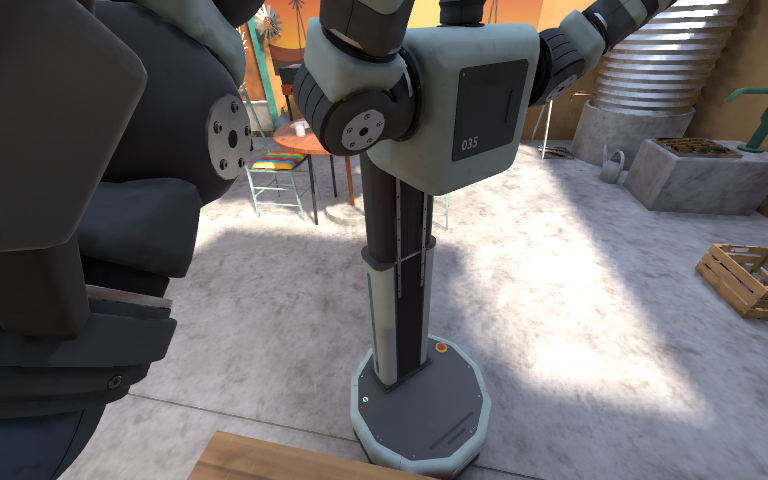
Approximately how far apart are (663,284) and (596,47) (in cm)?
198.1

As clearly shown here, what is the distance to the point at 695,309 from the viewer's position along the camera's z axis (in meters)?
1.66

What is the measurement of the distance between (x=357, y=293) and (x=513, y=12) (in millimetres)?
3657

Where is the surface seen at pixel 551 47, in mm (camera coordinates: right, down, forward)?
(288, -330, 510)

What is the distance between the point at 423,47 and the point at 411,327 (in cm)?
82.3

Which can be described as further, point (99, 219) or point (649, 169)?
point (649, 169)

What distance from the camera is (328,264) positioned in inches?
83.07

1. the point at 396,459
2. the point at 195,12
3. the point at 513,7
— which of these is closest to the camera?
the point at 195,12

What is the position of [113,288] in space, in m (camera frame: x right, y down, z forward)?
(-0.073, 0.013, 0.080)

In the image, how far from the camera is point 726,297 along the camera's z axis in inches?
66.10

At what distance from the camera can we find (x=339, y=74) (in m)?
0.29

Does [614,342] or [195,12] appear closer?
[195,12]

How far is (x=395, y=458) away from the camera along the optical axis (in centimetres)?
93.9

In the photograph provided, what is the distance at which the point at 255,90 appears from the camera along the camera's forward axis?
4.44 meters

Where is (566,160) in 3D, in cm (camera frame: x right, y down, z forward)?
(211.9, -92.3, 345.1)

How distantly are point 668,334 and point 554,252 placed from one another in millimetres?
746

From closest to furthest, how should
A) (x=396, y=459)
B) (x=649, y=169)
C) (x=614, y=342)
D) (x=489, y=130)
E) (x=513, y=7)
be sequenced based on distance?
1. (x=489, y=130)
2. (x=396, y=459)
3. (x=614, y=342)
4. (x=649, y=169)
5. (x=513, y=7)

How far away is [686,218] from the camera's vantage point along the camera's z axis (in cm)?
238.2

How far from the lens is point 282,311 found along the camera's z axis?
177.4 centimetres

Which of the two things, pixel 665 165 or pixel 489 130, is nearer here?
pixel 489 130

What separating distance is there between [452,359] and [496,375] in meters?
0.35

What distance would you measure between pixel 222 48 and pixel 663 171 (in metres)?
3.23

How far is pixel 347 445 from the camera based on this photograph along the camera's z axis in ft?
3.90
